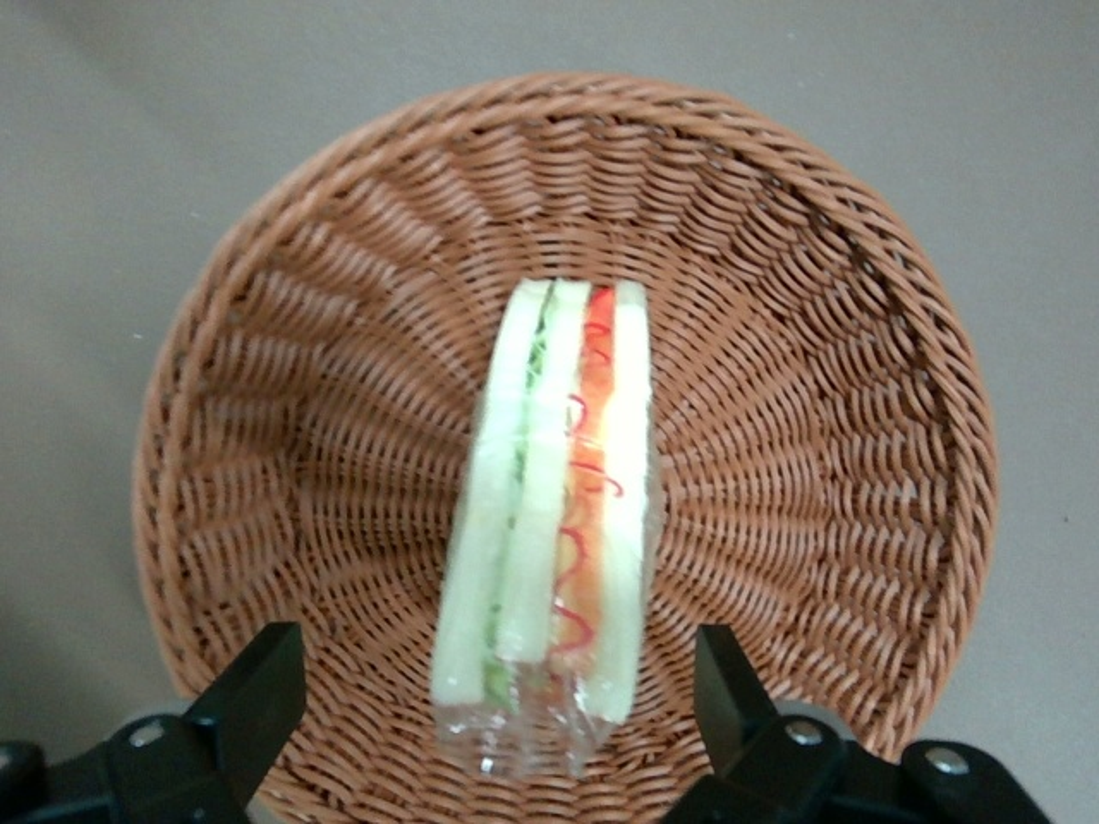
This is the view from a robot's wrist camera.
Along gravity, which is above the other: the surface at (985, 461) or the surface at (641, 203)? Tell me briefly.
It's the surface at (985, 461).
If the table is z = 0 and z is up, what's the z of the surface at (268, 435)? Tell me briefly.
Its height is 0.8 inches.
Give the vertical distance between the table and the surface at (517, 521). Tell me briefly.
Its height is 4.0 inches.
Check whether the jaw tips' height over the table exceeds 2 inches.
yep
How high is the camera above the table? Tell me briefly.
It's 10.8 inches up.
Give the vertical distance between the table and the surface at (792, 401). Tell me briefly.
It's 0.6 inches up.
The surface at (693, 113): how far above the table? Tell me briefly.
Its height is 2.2 inches.
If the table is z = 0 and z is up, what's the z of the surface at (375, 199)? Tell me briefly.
Its height is 1.7 inches.
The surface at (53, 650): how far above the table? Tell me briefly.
Its height is 0.0 inches.
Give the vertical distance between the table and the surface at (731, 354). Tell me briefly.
Its height is 0.6 inches.
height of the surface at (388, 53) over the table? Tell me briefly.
It's 0.0 inches up.
